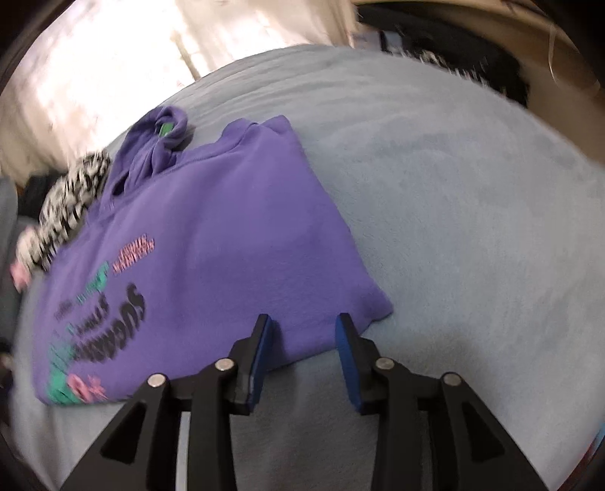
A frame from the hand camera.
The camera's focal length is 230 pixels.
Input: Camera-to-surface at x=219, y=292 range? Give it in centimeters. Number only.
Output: 12.9
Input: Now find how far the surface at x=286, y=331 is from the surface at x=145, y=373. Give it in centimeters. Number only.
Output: 9.5
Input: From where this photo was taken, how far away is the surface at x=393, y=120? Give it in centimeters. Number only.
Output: 20.7
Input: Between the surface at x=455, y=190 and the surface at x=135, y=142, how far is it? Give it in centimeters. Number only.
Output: 56.3
